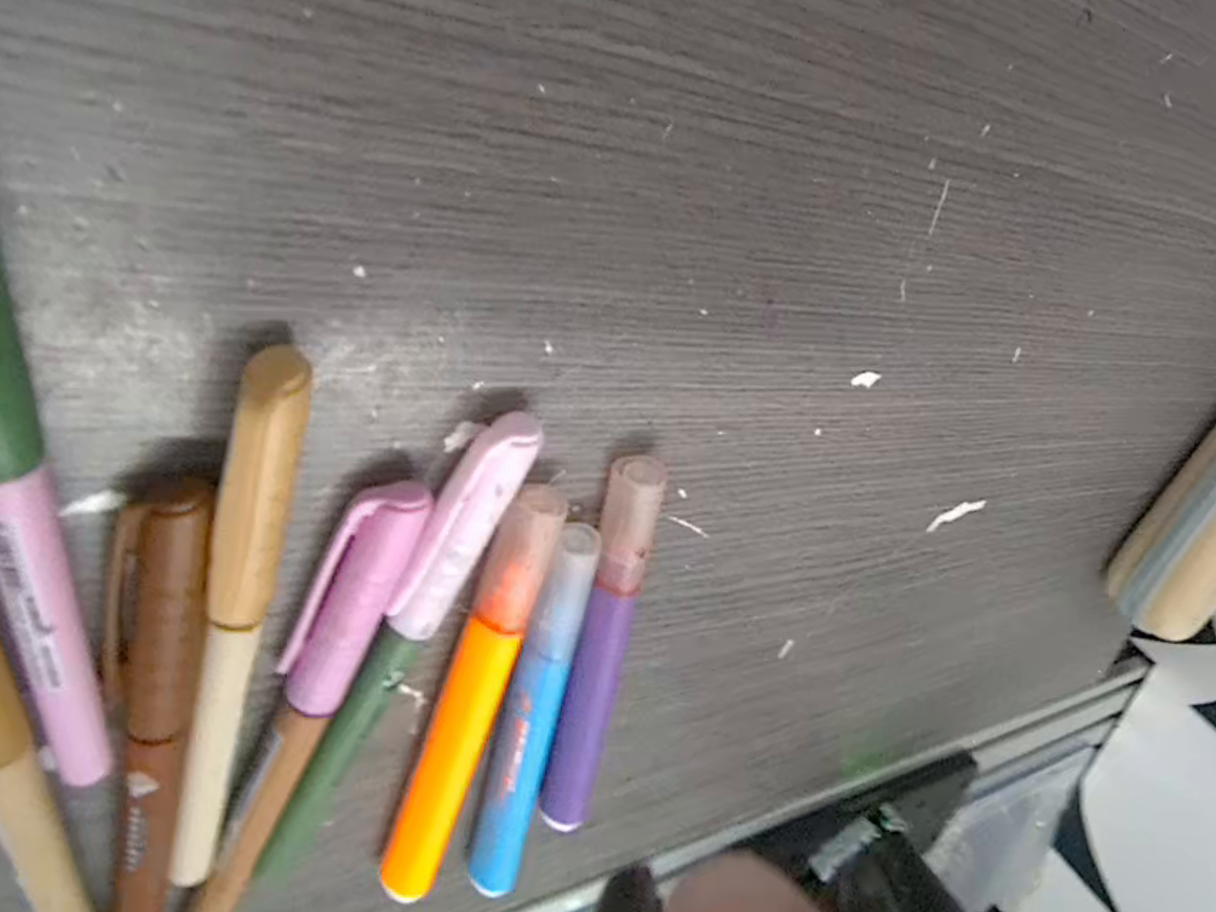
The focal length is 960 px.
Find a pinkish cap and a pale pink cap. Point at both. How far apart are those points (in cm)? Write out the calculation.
Pinkish cap: pixel (378, 537), depth ≈ 21.6 cm
Pale pink cap: pixel (635, 483), depth ≈ 26.1 cm
Difference across the image ≈ 5.4 cm
Depth difference = 26.1 − 21.6 = 4.5 cm
Total distance = √(difference across the image² + depth difference²) = √(5.4² + 4.5²) = 7.0 cm
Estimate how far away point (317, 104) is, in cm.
17.3
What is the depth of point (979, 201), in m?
0.302
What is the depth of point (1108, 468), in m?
0.470
